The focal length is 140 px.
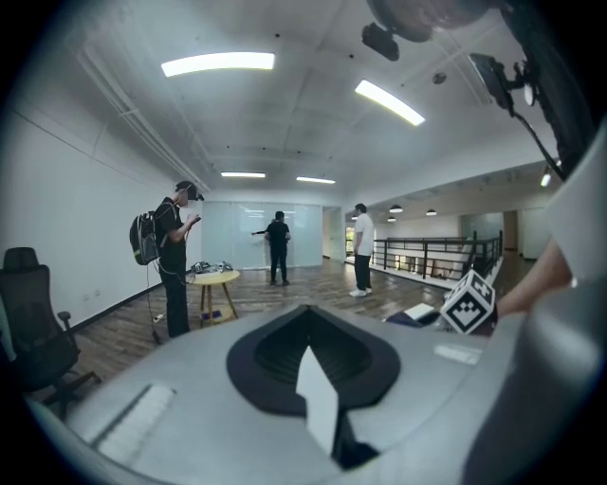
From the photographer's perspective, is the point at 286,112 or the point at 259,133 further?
the point at 259,133

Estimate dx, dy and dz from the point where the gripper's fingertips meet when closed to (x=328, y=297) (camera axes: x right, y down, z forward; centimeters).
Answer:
(38.8, 92.0, 212.4)

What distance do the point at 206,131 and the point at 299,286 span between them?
12.574 feet

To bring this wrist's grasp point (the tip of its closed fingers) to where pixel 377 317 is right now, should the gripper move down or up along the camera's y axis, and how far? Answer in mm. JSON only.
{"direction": "down", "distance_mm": 935}

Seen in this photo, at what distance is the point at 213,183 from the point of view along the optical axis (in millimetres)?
3787

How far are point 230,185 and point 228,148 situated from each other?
1.172 m

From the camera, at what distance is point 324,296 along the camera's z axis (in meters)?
2.279

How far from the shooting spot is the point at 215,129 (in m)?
2.301

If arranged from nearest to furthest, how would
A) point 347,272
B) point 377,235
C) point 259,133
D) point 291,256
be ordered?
1. point 259,133
2. point 347,272
3. point 291,256
4. point 377,235

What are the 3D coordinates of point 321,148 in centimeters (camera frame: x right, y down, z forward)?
(45.4, -234.3, 335.4)

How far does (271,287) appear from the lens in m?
2.733

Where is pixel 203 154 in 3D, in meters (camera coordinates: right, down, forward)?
(-2.551, -2.123, 2.898)

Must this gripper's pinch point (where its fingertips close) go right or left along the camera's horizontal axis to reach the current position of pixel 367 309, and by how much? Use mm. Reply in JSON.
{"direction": "right", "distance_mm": 865}

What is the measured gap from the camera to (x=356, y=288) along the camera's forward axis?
2590mm

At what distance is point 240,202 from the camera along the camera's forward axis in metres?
4.058

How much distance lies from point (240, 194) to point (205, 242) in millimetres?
1778

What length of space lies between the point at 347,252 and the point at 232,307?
15.290 feet

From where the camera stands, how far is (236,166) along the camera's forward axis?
12.329ft

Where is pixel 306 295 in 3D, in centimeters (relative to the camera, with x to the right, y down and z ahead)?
(4.1, 97.5, 237.6)

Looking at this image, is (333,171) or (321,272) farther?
(333,171)

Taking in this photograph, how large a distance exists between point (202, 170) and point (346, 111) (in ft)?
12.723

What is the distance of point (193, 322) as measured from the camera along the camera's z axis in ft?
4.289

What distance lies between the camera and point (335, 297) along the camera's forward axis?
2.233m

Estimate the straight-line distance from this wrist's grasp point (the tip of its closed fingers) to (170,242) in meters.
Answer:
1.329

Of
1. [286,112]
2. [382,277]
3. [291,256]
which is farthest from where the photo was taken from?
[291,256]

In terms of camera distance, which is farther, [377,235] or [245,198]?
[377,235]

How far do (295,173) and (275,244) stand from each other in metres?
2.757
